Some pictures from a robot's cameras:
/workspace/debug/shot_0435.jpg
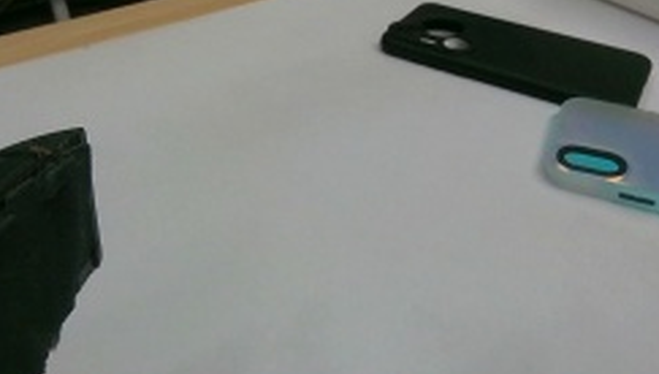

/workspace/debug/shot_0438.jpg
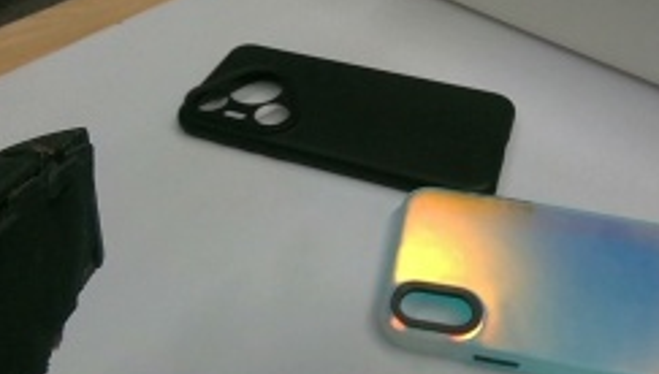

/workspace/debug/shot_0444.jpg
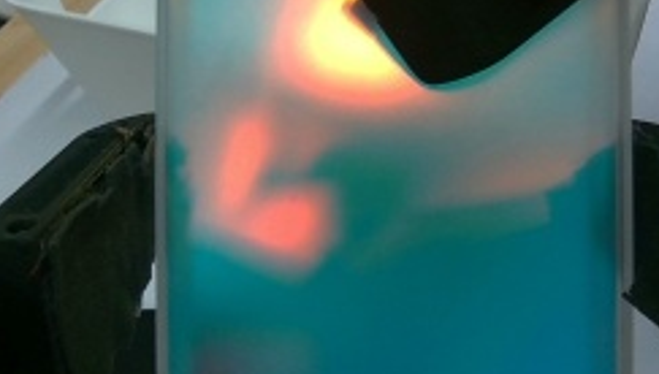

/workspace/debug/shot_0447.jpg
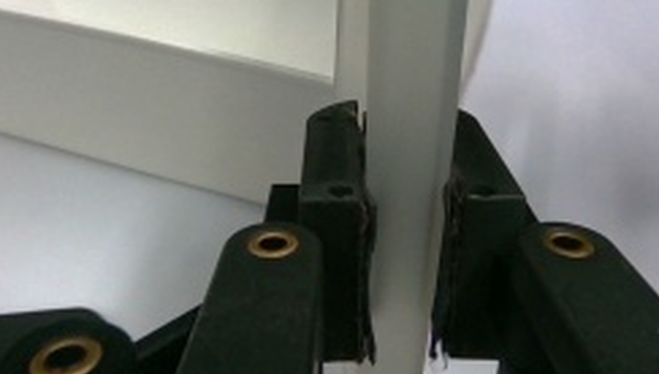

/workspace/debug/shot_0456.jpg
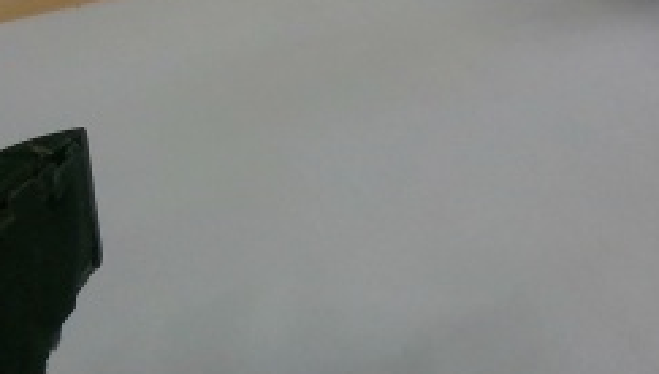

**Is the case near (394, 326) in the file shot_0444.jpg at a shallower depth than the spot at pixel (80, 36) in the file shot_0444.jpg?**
yep

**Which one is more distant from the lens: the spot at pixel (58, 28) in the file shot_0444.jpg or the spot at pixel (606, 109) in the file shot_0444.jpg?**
spot at pixel (58, 28) in the file shot_0444.jpg

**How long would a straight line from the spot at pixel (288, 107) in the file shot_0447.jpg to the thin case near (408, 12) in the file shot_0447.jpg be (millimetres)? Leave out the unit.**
144

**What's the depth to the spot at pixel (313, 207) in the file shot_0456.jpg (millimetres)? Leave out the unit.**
257

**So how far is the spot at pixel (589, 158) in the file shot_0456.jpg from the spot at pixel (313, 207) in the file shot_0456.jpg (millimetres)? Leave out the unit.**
138

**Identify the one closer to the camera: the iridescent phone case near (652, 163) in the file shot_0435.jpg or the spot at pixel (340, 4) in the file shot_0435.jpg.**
iridescent phone case near (652, 163) in the file shot_0435.jpg

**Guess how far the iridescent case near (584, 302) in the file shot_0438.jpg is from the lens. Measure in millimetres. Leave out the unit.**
221

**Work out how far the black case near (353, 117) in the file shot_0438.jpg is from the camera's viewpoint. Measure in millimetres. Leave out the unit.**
295

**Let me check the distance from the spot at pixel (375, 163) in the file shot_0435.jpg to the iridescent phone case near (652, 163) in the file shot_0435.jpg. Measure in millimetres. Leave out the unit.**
136

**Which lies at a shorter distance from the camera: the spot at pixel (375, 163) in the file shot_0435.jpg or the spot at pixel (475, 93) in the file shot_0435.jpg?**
spot at pixel (375, 163) in the file shot_0435.jpg

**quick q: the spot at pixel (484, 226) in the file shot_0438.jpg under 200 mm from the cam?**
nope

